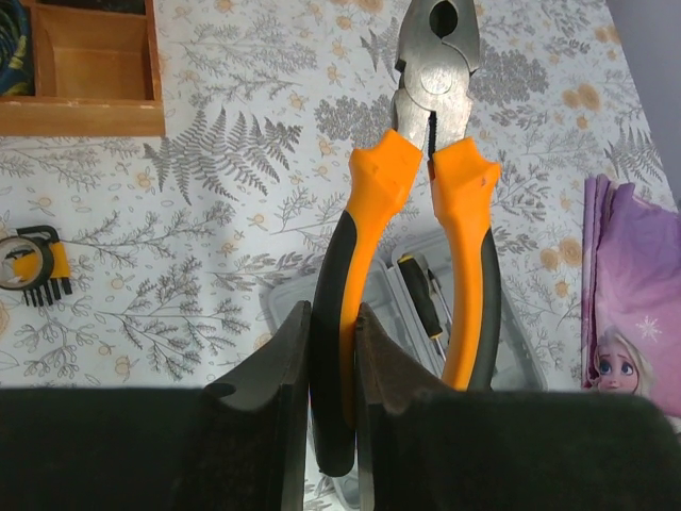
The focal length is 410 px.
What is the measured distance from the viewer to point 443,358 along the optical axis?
1.332 feet

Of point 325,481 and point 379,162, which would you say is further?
point 325,481

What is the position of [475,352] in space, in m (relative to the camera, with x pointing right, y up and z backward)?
(0.040, -0.027, -0.123)

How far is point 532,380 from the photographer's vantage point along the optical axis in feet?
1.432

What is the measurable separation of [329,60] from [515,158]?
0.265m

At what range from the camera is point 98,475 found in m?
0.030

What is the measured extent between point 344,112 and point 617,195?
37.8 cm

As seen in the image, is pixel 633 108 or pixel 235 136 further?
pixel 633 108

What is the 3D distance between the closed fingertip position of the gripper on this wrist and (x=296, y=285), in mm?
228

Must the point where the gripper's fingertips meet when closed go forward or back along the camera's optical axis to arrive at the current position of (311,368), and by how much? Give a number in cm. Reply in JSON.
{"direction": "back", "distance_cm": 3.2}

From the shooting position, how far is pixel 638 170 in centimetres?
61.4

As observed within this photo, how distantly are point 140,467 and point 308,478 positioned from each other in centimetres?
36.7

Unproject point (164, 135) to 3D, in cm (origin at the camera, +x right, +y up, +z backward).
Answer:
(-16.6, 11.7, -38.4)

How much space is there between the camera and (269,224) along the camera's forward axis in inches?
15.67

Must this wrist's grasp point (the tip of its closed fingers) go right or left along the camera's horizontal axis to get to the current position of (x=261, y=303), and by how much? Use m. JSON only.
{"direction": "left", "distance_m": 0.070}

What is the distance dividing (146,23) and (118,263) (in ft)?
0.693

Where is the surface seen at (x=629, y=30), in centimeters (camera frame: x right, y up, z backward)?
(49.1, 39.5, -70.1)

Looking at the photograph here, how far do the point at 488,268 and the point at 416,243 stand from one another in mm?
310

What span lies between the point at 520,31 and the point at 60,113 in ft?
1.970

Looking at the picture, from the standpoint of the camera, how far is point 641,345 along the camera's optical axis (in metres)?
0.490

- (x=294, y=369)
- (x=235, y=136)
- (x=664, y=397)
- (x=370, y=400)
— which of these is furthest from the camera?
(x=664, y=397)

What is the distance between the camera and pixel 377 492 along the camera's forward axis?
67mm

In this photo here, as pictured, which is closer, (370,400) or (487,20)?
(370,400)

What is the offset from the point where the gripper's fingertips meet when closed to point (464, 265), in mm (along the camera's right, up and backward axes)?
(40, 17, 28)

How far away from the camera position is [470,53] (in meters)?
0.119

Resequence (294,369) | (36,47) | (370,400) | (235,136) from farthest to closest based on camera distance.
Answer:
(235,136)
(36,47)
(294,369)
(370,400)

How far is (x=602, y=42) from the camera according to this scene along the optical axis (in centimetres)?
66.6
